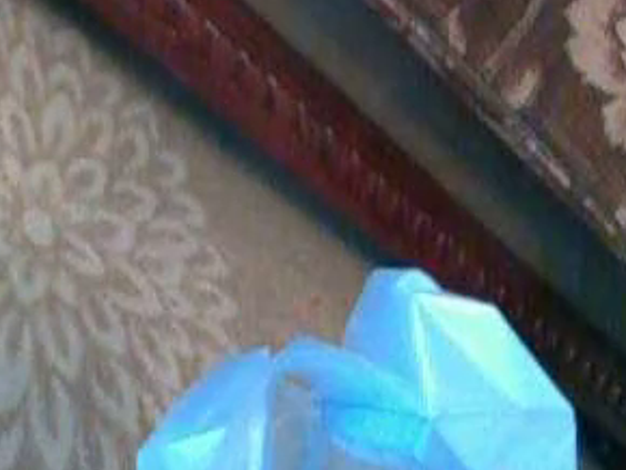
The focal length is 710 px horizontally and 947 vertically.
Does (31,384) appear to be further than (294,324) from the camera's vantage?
No

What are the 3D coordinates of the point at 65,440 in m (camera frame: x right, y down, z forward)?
(-0.189, 0.118, 0.514)

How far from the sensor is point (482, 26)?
617 millimetres

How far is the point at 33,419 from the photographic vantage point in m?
0.501

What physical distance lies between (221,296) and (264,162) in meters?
0.207

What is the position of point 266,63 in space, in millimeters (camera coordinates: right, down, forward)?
(-49, -128, 707)

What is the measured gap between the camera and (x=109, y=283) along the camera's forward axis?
61.6cm

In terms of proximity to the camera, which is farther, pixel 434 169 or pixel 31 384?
pixel 434 169

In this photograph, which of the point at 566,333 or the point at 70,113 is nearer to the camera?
the point at 70,113

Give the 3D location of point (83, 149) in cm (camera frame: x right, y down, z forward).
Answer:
(-22.4, -6.2, 66.5)

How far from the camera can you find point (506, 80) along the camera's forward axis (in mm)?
645

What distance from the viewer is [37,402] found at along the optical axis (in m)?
0.510

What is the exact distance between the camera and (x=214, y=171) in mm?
807

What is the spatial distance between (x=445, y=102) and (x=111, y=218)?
36.0cm

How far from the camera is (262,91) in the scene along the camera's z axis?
722mm

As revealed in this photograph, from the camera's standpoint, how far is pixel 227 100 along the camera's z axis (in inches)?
28.42

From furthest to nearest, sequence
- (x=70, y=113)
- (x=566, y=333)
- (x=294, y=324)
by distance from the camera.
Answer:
(x=566, y=333) > (x=294, y=324) > (x=70, y=113)

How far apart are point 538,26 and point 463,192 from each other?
0.238 metres

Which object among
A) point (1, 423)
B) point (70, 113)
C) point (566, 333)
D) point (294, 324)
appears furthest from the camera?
point (566, 333)

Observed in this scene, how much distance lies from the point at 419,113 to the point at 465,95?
0.097 m

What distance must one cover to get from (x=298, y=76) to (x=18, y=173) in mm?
287

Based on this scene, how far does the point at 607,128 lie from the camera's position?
0.694 m

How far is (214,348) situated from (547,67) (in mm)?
354
